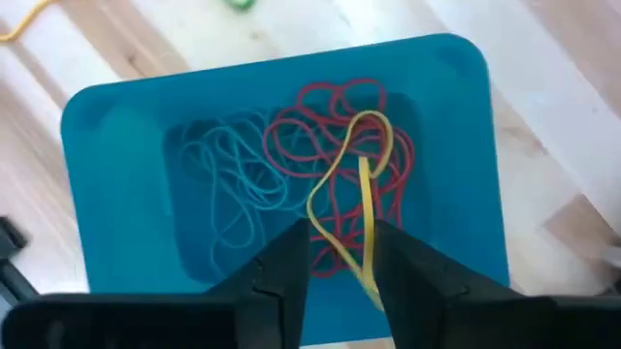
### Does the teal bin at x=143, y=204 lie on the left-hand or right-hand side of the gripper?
Easy: left.

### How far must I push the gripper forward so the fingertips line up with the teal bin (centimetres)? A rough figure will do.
7 cm more.

